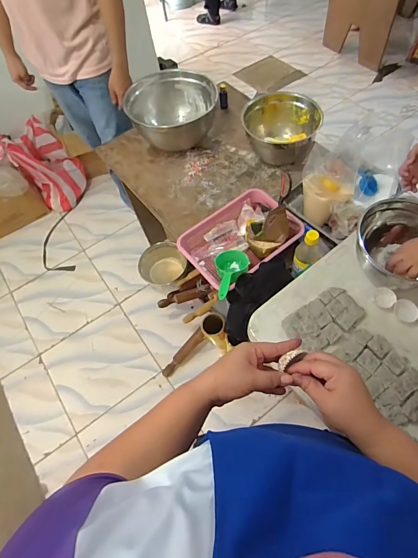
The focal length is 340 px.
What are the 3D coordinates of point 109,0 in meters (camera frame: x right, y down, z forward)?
(-0.322, -0.914, 1.109)

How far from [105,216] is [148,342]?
1.049 m

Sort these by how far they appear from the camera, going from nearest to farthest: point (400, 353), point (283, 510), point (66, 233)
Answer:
point (283, 510) → point (400, 353) → point (66, 233)

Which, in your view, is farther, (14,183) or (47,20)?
(14,183)

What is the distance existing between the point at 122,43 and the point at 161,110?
258mm

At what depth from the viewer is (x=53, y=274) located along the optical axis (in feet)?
5.975

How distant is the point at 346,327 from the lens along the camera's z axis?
720 mm

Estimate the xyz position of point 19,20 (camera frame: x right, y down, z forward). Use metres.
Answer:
(-0.616, -0.852, 1.132)

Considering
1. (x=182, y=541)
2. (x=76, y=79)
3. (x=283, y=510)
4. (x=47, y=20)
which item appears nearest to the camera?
(x=182, y=541)

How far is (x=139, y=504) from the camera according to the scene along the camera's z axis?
0.841 ft

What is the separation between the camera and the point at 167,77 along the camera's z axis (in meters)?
1.138

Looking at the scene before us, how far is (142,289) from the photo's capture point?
5.550 feet

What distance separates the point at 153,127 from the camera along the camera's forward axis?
116.4 cm

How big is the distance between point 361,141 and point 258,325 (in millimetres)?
649

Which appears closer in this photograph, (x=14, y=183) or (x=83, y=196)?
(x=14, y=183)

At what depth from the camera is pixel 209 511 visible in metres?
0.249

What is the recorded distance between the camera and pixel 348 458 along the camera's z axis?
0.312 meters

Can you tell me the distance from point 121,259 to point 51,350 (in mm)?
542

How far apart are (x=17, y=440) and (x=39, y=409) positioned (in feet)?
0.419

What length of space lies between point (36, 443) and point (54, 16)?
60.79 inches

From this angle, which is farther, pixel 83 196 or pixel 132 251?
pixel 83 196

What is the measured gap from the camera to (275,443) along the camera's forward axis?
32.7 centimetres

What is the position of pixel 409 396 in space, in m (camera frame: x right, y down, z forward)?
(0.396, 0.229, 0.644)
